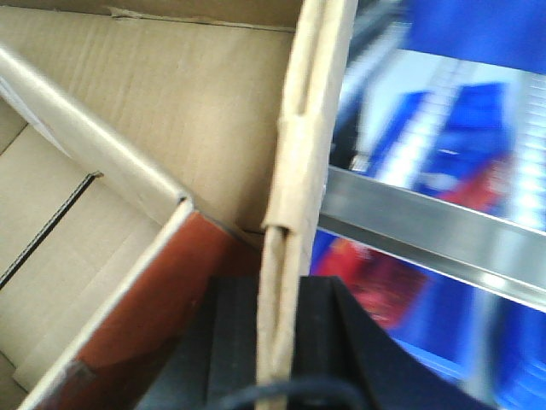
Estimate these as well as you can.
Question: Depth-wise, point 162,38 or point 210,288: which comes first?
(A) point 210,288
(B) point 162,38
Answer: (A) point 210,288

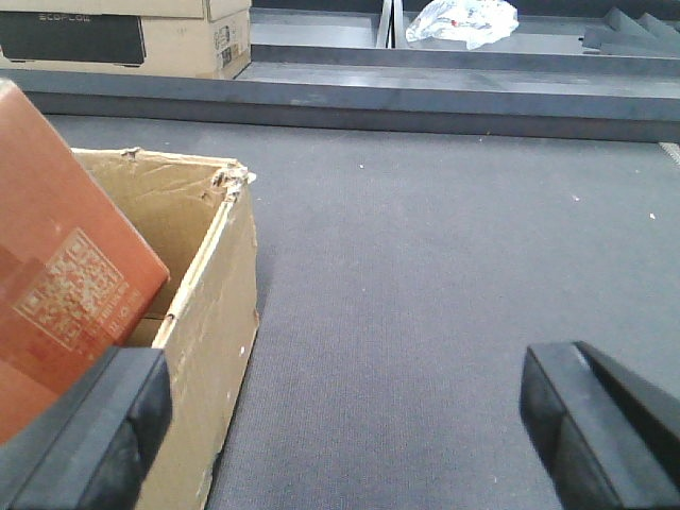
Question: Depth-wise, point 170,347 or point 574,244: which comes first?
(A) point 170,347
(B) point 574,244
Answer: (A) point 170,347

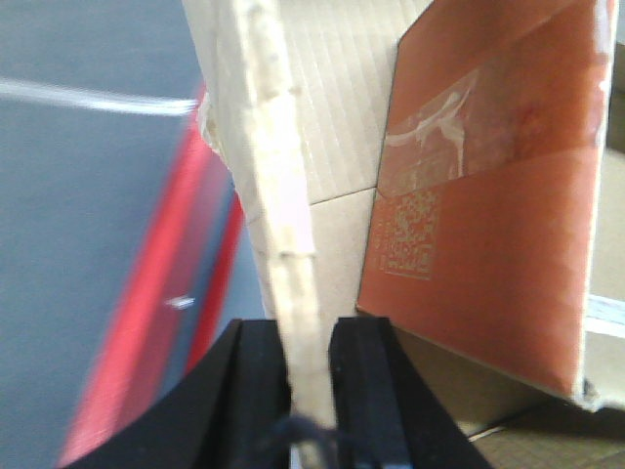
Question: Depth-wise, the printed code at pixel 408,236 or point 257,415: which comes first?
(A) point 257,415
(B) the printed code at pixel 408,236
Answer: (A) point 257,415

